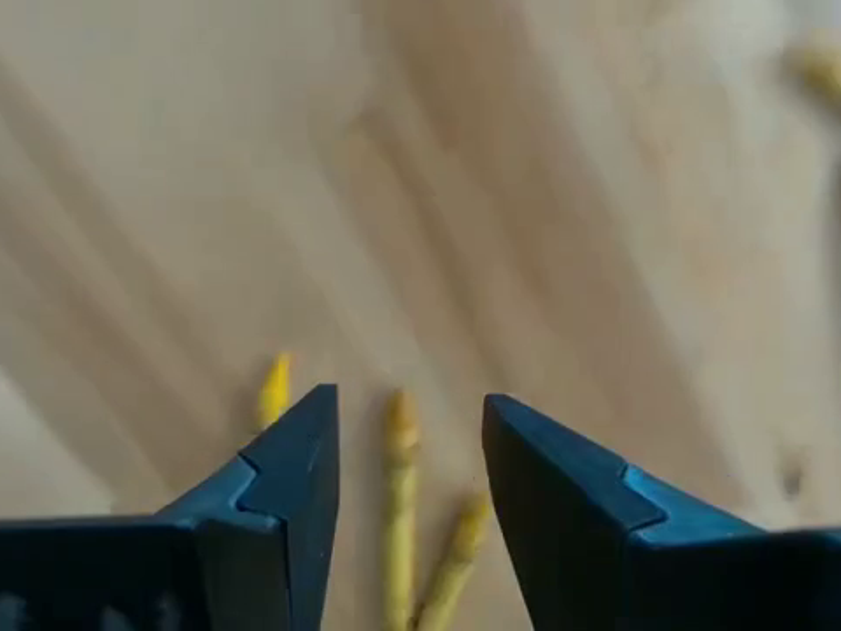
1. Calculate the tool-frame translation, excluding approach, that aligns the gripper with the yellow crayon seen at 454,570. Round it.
right by 1 centimeter, down by 8 centimeters
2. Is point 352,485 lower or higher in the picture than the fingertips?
lower
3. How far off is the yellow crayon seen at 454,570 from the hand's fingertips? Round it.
9 centimeters
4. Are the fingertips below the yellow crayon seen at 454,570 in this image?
no
